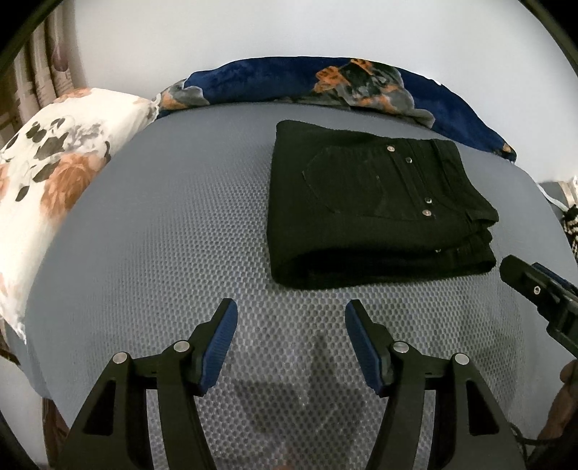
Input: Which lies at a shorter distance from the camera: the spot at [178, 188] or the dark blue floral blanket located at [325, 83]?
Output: spot at [178, 188]
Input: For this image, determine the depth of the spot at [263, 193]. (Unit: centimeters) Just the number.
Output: 24.6
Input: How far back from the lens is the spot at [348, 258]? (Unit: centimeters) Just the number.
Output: 16.5
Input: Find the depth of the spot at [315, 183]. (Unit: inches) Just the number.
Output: 8.3
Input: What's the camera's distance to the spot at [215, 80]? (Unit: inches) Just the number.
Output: 14.9
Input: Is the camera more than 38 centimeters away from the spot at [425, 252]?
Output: no
